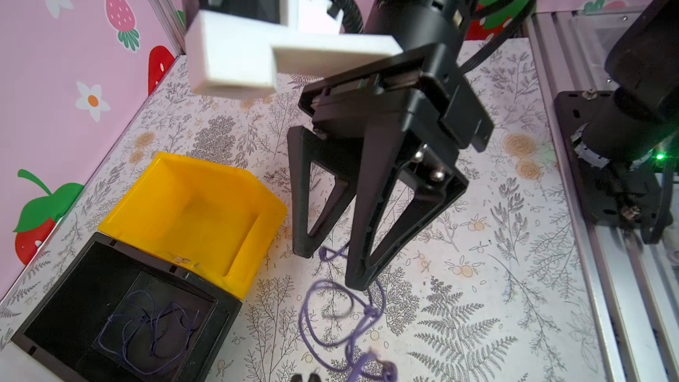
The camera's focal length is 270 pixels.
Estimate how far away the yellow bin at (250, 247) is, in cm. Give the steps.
True size ≈ 18.3 cm
Edge pixels: (135, 182), (269, 247)
Size in the image = √((269 - 135)² + (247 - 182)²) = 149 px
Distance = focal length × true size / size in the image = 270 × 18.3 / 149 = 33.2 cm
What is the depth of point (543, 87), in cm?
38.6
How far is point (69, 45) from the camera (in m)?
0.45
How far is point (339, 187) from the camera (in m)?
0.19
